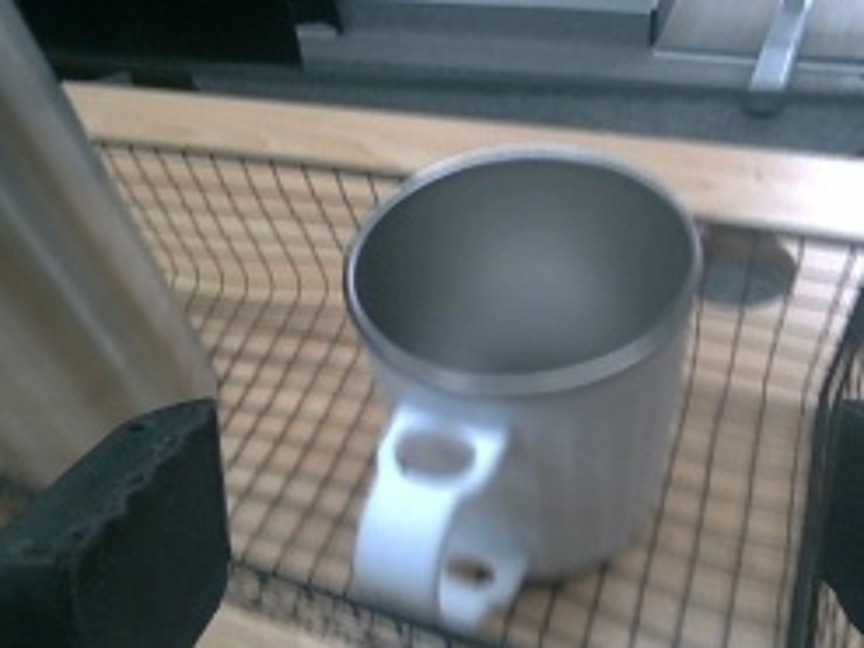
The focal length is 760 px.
The true width of the cup at pixel (522, 264) is 7.3 centimeters.
From one end to the other, the cup at pixel (522, 264) is roughly 12.6 centimeters.
